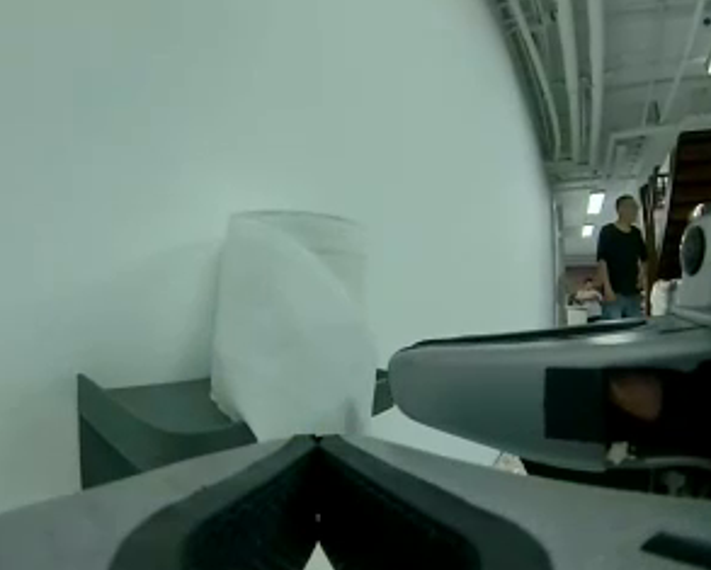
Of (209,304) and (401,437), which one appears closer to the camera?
(209,304)

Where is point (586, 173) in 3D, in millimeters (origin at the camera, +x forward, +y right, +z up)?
(3701, 2590, 1197)

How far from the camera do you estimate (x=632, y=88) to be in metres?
2.43

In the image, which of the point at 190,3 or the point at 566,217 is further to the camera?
the point at 566,217

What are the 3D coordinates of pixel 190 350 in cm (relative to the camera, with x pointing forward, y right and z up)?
(20.9, -10.0, -4.1)

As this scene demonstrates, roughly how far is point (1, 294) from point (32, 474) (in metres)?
0.09

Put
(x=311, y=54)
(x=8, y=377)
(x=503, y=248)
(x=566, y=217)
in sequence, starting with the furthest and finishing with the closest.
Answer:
1. (x=566, y=217)
2. (x=503, y=248)
3. (x=311, y=54)
4. (x=8, y=377)

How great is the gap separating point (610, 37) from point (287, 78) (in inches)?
112.81

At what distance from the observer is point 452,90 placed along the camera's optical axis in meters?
0.69

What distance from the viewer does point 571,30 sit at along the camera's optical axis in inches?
59.24

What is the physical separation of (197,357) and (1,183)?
0.15 meters

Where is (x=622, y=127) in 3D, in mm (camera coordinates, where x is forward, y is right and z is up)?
(3050, 2648, 1482)

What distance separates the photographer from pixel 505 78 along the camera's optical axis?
143.1 cm

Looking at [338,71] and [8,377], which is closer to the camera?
[8,377]

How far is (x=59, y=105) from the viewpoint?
0.13m

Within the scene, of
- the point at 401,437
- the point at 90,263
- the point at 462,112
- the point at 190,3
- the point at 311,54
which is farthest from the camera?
the point at 462,112

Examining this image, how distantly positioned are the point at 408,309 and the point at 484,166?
604 millimetres

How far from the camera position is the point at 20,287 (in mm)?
124

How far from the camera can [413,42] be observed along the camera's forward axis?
1.697 ft

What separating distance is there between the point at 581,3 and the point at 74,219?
90.82 inches

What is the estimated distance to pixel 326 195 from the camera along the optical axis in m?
0.32

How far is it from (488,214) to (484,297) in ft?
0.74

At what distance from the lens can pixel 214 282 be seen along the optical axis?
222 millimetres
